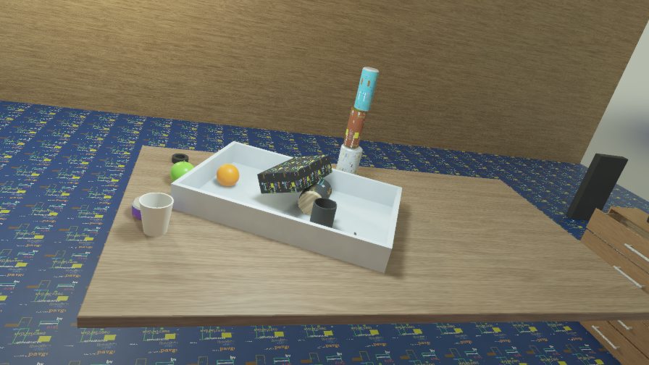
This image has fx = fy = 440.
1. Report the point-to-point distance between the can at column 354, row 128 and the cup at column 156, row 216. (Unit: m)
0.70 meters
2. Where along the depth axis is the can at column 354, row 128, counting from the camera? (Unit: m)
1.44 meters
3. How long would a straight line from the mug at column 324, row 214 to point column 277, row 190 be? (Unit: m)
0.16 meters
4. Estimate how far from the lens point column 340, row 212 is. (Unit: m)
1.35 meters
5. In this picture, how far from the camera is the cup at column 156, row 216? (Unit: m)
1.02 meters
